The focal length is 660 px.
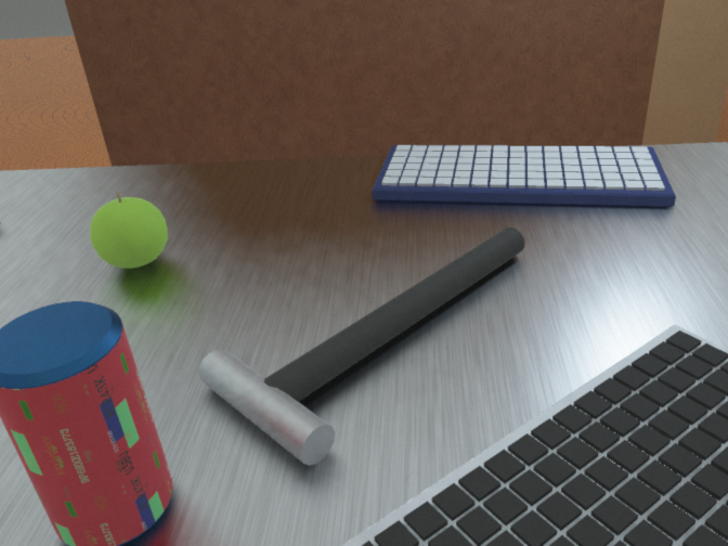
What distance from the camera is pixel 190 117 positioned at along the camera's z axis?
114.2 centimetres

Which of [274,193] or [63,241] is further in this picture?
[274,193]

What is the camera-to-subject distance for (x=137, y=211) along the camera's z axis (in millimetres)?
584

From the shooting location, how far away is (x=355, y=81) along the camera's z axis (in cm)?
109.0

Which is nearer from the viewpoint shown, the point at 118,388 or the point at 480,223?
the point at 118,388

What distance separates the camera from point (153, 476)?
352mm

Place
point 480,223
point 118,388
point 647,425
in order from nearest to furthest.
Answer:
point 118,388 < point 647,425 < point 480,223

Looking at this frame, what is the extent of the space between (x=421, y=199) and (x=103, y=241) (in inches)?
12.45

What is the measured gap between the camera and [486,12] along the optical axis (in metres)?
1.019

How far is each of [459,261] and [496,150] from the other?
0.890 feet

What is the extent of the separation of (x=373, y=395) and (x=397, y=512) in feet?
0.354

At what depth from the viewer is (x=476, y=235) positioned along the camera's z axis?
2.042 feet

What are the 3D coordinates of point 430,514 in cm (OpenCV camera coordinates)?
(3.4, 12.4, 33.8)

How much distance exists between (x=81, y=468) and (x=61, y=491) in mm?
19

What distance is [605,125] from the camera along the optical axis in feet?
3.606

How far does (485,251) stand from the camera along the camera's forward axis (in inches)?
21.53

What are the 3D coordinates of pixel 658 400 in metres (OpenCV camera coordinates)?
(0.178, 0.077, 0.396)
